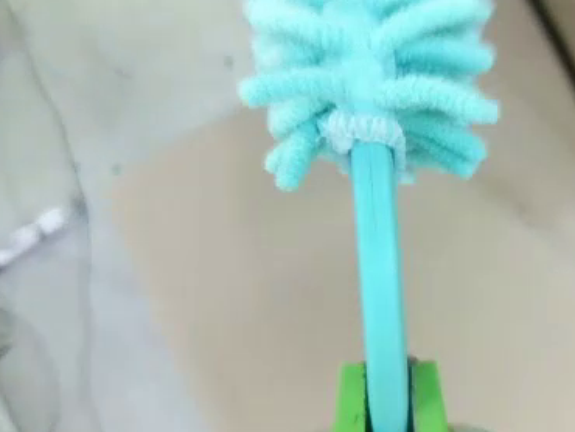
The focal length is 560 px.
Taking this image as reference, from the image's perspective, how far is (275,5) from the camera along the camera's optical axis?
5.03 inches

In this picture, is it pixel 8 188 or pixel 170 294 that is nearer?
pixel 170 294

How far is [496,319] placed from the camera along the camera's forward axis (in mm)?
406

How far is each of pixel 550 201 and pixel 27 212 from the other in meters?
1.501

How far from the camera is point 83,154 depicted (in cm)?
148.3

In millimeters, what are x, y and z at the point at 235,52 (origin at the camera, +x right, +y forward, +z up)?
(-133, 1352, 403)

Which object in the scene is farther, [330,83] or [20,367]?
[20,367]

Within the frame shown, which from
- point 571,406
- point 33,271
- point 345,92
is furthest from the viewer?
point 33,271

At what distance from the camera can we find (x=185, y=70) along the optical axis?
1.390 meters

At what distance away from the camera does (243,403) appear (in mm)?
464

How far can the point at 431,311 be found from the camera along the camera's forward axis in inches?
16.53

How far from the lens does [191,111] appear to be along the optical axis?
1.387m

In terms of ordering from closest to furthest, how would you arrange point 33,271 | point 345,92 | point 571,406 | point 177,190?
point 345,92, point 571,406, point 177,190, point 33,271

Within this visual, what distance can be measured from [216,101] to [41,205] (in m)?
0.612

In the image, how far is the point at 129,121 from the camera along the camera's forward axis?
4.722 ft

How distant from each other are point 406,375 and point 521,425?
1.141ft

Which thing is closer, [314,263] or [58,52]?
[314,263]

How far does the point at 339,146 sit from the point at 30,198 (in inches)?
63.34

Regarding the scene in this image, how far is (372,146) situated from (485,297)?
1.065 feet

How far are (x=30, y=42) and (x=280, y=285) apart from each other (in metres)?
1.460

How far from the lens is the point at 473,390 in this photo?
41.1 centimetres

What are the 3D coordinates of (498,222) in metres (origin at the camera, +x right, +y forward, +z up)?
(0.158, 0.405, -0.005)

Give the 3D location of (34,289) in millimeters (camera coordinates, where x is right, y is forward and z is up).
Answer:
(-752, 1552, -211)
